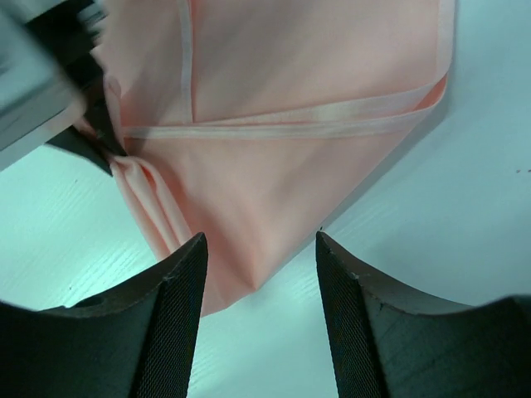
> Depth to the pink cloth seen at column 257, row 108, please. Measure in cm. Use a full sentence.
In this image, the depth of the pink cloth is roughly 22.1 centimeters.
